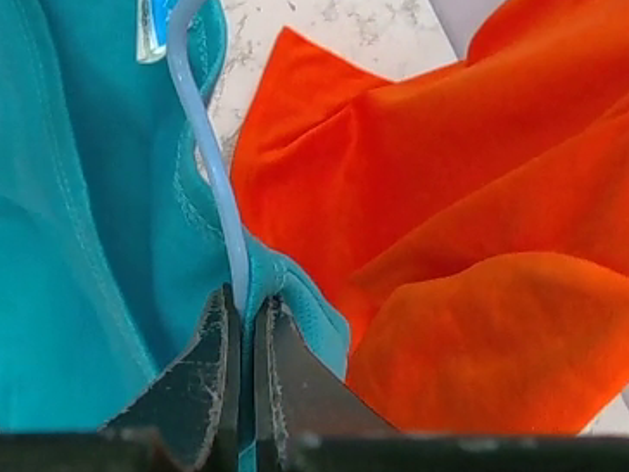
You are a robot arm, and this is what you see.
1. Taking depth into account, what's the distance between the point at (446,369) and the point at (363,113) (centimeters)? Use a full sentence.
Between the point at (446,369) and the point at (363,113), the distance is 39.2 centimetres.
2. Is the point at (192,427) or is the point at (446,369) the farther one from the camera? Use a full sentence.
Between the point at (192,427) and the point at (446,369), the one lying at greater depth is the point at (446,369).
3. Report the point-to-point distance between the point at (192,223) and the point at (472,109). I need it in centimeters. Use a full sentence.
The Euclidean distance from the point at (192,223) to the point at (472,109) measures 33.5 centimetres.
4. What's the z-distance of the point at (472,109) from the camera (centimeters)? Use a full sentence.
The camera depth at the point at (472,109) is 44.6 centimetres.
5. Estimate depth: the point at (341,184). I need it in centimeters. Use a full sentence.
The distance from the camera to the point at (341,184) is 64.1 centimetres.
